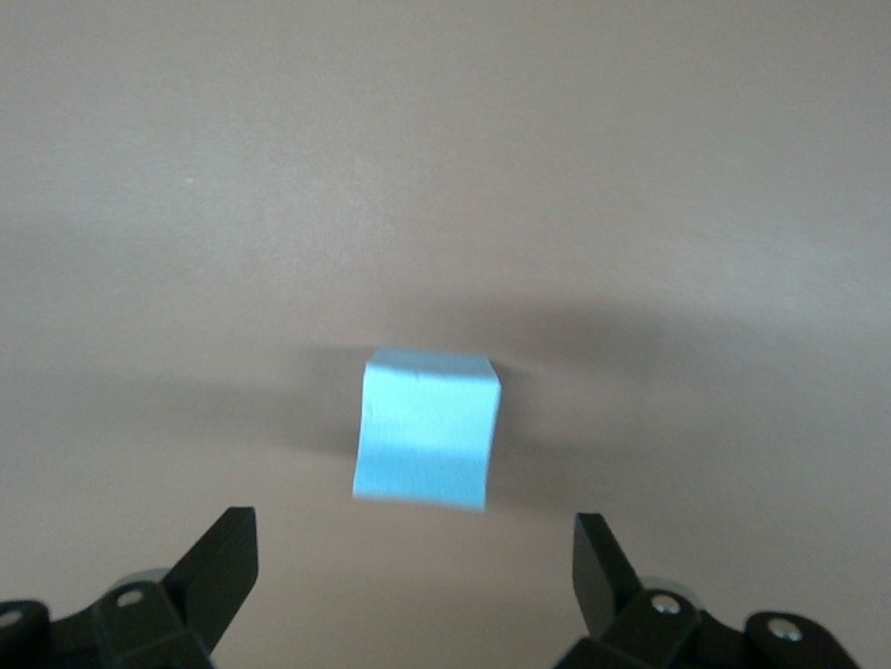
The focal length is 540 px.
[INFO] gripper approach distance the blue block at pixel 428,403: 6.9 centimeters
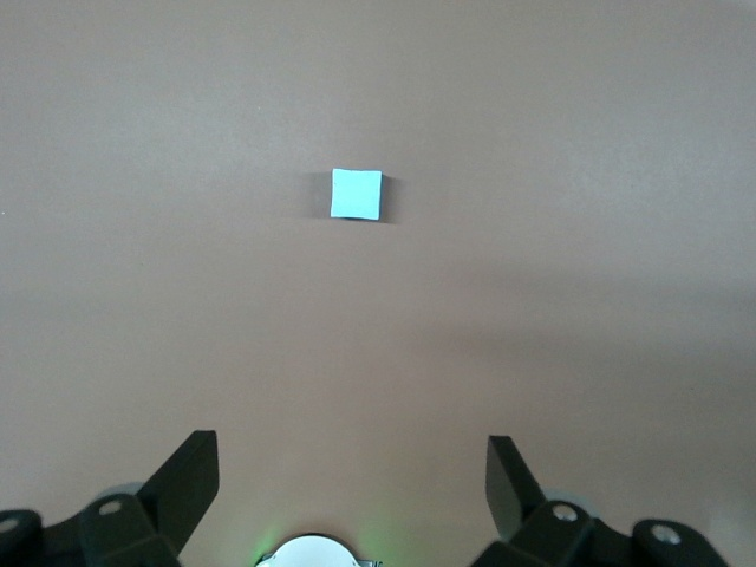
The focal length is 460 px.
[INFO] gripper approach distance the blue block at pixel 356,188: 41.5 centimeters
